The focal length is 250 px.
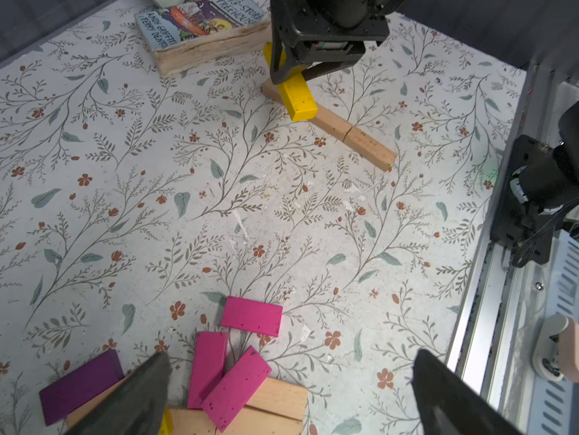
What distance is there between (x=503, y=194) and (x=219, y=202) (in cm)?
39.2

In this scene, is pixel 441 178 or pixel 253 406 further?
pixel 441 178

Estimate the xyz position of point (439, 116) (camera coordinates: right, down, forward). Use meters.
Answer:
(0.244, -0.155, 0.415)

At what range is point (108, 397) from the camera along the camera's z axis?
0.072 m

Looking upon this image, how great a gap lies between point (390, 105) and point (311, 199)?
21.8 centimetres

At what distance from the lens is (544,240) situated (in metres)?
0.330

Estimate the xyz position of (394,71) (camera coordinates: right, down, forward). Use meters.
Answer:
(0.184, -0.241, 0.449)

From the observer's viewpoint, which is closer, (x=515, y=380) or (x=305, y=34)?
(x=305, y=34)

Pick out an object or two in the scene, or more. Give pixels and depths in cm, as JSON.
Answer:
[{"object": "purple block", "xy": [81, 386], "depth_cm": 22.5}, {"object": "book", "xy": [202, 33], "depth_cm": 40.0}]

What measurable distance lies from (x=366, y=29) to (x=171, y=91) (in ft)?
0.992

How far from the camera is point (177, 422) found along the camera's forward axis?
220 millimetres

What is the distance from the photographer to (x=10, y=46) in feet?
1.324

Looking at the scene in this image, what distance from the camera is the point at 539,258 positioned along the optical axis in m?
0.316

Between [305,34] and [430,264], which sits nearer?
[305,34]

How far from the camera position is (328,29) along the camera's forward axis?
0.188m

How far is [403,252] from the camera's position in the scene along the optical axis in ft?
1.040

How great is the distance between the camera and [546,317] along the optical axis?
29.8cm

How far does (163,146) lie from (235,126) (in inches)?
4.04
